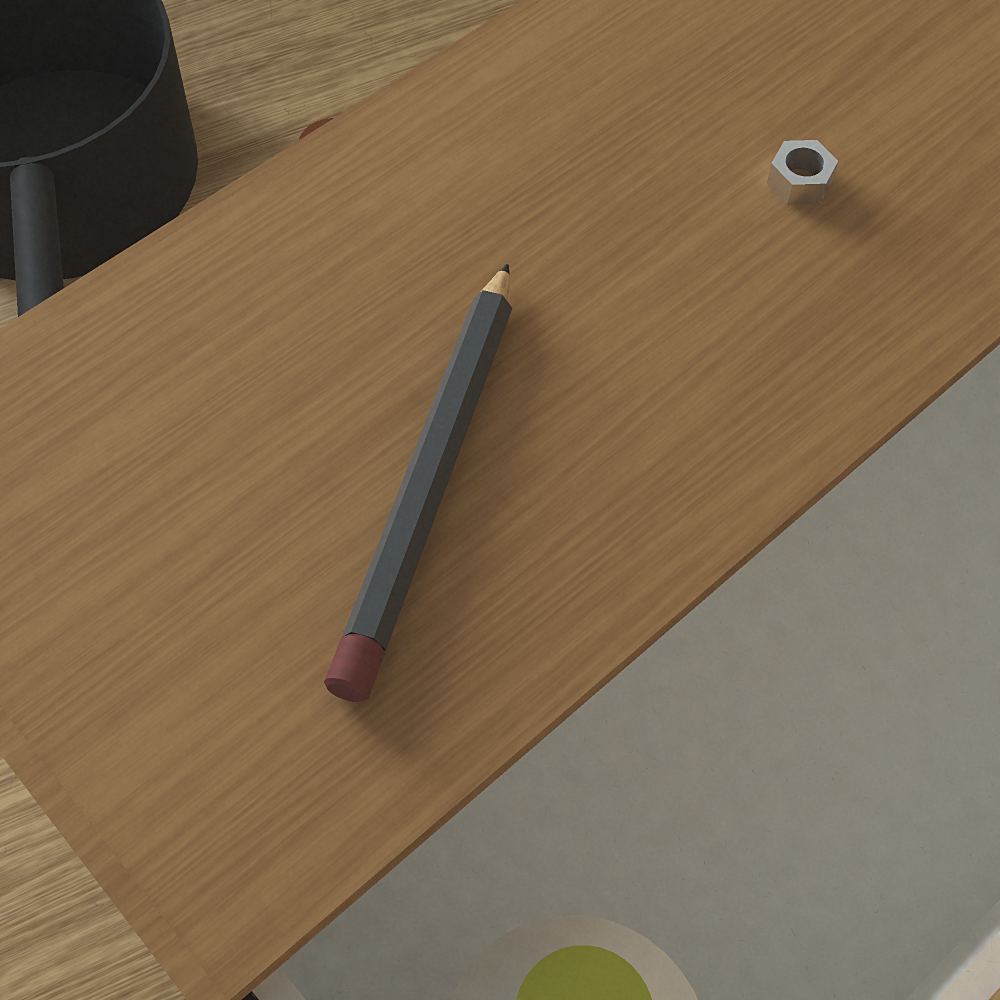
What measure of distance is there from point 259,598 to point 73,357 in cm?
8.8

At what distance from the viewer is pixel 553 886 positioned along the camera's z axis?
470 mm

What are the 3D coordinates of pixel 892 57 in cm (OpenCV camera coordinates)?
(11.7, -13.1, 42.9)

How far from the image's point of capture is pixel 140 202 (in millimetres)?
799

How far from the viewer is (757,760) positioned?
19.33 inches

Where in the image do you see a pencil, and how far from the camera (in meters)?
[419, 496], 0.343 meters

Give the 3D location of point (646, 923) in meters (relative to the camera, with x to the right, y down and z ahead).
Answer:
(0.047, 0.136, 0.464)

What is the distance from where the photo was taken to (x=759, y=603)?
1.707 feet

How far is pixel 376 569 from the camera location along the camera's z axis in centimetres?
33.3

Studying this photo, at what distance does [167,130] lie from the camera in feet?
2.594

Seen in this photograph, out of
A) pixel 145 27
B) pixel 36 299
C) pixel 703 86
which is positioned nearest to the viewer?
pixel 703 86

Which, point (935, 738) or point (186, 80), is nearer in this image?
point (935, 738)

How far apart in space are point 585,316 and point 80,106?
59.8 cm

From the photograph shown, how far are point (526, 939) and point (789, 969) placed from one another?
14.1cm

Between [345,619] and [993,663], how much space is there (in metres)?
0.272

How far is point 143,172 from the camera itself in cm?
78.6

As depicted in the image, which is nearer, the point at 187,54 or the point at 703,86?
the point at 703,86

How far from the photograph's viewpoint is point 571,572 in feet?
1.129
